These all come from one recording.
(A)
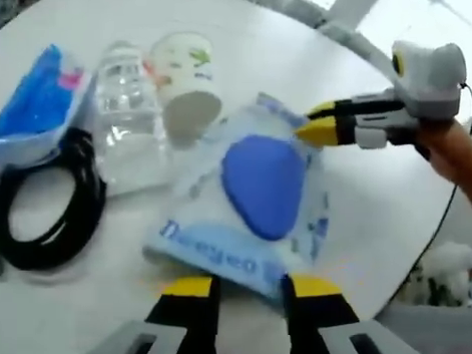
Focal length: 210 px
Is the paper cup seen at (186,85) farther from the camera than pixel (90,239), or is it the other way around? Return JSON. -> {"result": "paper cup seen at (186,85)"}
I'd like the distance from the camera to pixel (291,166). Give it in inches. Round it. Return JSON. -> {"result_in": 8}
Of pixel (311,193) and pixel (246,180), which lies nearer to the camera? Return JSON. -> {"result": "pixel (246,180)"}
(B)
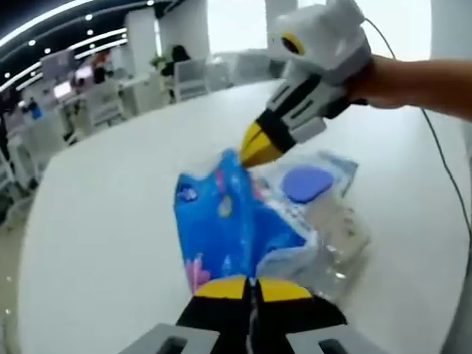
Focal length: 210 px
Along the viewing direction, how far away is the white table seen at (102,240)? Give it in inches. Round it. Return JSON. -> {"result_in": 12}
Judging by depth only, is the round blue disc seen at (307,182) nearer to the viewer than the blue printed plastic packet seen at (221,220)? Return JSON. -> {"result": false}
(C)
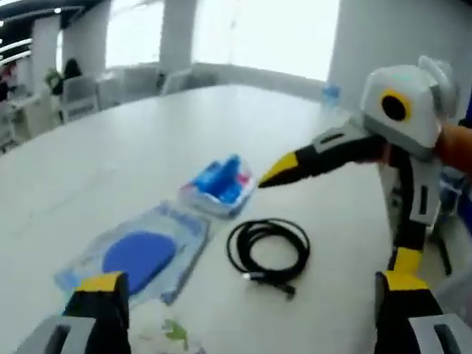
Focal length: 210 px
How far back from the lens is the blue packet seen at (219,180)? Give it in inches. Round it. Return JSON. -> {"result_in": 15}
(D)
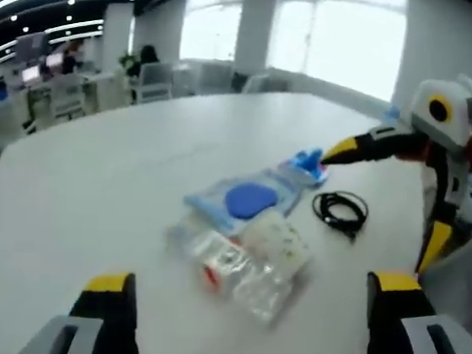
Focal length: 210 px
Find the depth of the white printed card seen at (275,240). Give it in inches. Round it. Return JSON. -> {"result_in": 9}
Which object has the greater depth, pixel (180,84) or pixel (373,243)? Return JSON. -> {"result": "pixel (180,84)"}
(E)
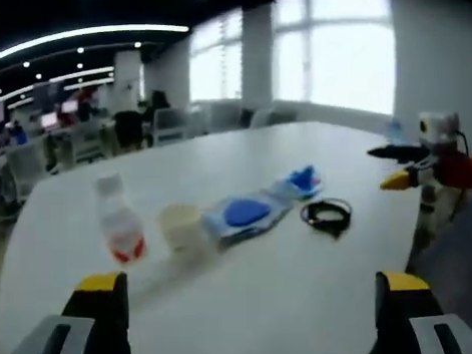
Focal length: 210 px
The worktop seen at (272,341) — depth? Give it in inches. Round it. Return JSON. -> {"result_in": 7}
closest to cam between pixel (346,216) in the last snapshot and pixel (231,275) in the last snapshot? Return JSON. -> {"result": "pixel (231,275) in the last snapshot"}
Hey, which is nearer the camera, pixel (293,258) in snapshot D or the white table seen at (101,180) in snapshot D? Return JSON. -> {"result": "pixel (293,258) in snapshot D"}
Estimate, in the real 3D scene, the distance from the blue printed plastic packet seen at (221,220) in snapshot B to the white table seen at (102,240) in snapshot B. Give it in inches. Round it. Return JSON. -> {"result_in": 11}
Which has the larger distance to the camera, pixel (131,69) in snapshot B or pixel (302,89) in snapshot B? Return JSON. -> {"result": "pixel (131,69) in snapshot B"}
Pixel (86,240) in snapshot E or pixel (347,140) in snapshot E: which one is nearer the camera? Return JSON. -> {"result": "pixel (86,240) in snapshot E"}
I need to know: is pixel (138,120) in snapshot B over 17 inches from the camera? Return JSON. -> {"result": true}
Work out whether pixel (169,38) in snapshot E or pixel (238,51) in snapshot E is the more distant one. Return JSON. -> {"result": "pixel (169,38) in snapshot E"}
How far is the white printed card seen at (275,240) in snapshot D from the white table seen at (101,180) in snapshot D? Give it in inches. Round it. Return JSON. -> {"result_in": 15}
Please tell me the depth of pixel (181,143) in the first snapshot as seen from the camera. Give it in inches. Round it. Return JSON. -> {"result_in": 7}
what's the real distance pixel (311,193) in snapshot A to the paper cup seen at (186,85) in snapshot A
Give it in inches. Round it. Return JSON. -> {"result_in": 6}
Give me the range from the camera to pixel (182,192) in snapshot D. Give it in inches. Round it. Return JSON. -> {"result_in": 15}
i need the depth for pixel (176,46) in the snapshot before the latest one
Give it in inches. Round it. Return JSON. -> {"result_in": 155}
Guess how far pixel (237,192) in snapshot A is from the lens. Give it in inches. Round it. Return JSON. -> {"result_in": 6}
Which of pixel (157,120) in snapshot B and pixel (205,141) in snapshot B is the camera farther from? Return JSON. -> {"result": "pixel (157,120) in snapshot B"}
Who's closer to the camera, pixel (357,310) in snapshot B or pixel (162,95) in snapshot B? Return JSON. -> {"result": "pixel (357,310) in snapshot B"}
